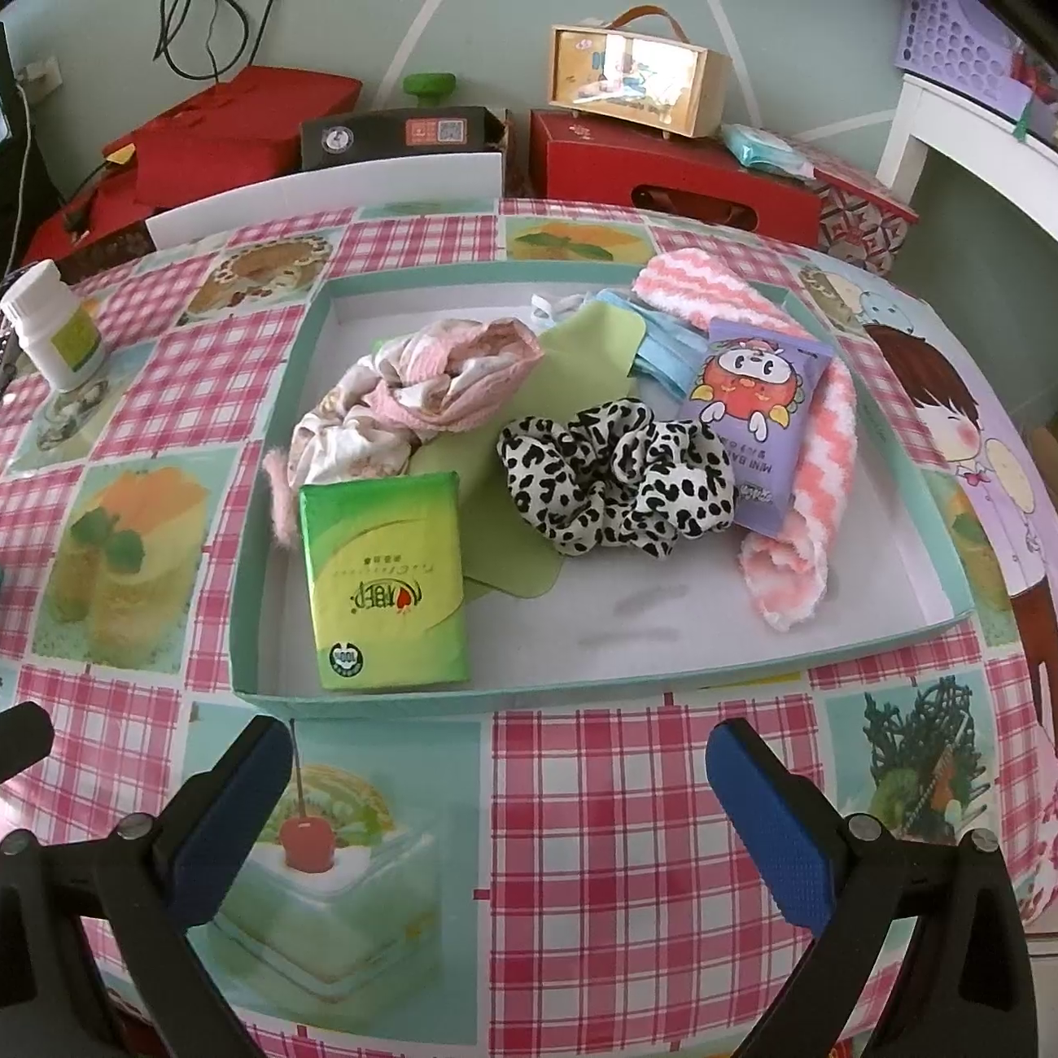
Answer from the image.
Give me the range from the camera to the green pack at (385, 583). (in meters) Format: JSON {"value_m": 0.144}
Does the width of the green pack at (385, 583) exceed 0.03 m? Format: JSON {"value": true}
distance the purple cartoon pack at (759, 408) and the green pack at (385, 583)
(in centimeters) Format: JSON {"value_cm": 16.1}
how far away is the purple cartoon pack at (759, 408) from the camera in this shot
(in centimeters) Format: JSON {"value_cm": 17.7}
